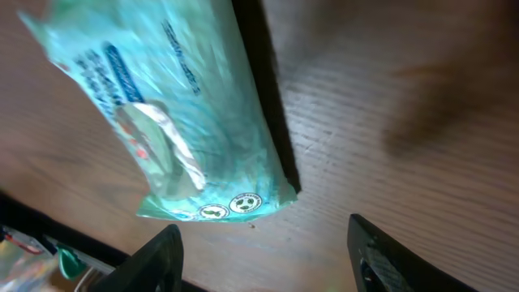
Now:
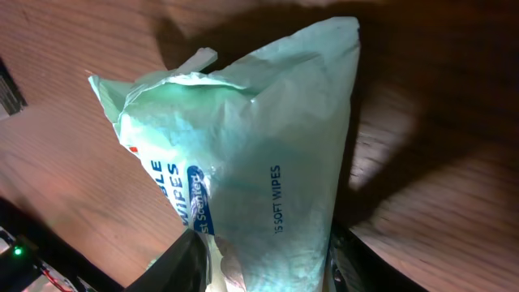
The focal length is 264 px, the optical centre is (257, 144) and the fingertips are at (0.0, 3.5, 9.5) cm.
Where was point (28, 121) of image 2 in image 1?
out of view
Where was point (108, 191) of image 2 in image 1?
[59, 130]
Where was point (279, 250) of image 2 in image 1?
[208, 115]
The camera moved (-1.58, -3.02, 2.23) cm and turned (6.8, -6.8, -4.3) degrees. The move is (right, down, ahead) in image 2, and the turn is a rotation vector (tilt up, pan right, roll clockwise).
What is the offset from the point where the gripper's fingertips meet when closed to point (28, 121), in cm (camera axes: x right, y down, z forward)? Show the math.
In image 1: out of view, so can't triangulate
Estimated depth ≈ 18.8 cm
Right of the camera ≈ -16.5 cm
Down from the camera ≈ -1.7 cm
Offset = (right, down, depth) − fingertips = (-16.5, -1.7, 18.8) − (0.0, 3.5, 9.5) = (-16.5, -5.2, 9.3) cm
Between the fingers? no
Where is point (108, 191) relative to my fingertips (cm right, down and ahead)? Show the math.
In image 1: (59, 130)
Lens distortion: small
Corrected for the turn = (59, 130) rotated by (-6.8, 6.8, 4.3) degrees = (105, 149)
Disparity in y = 149 − 191 = -42 px
Pixels from centre = 149 − 144 = 5 px
Depth = (focal length × move down − pixels from centre × move ahead) / disparity = (264 × (-3.02) − 5 × 2.23) / (-42) = (-797.28 − 11.15) / (-42) = -808.43 / (-42) = 19.2 cm
Right of the camera = (x − centre x) × depth / focal length = (108 − 257) × 19.2 / 264 = -10.8 cm
Down from the camera = (y − centre y) × depth / focal length = (191 − 144) × 19.2 / 264 = 3.4 cm
Offset = (right, down, depth) − fingertips = (-10.8, 3.4, 19.2) − (0.0, 3.5, 9.5) = (-10.8, -0.1, 9.7) cm
Between the fingers? no
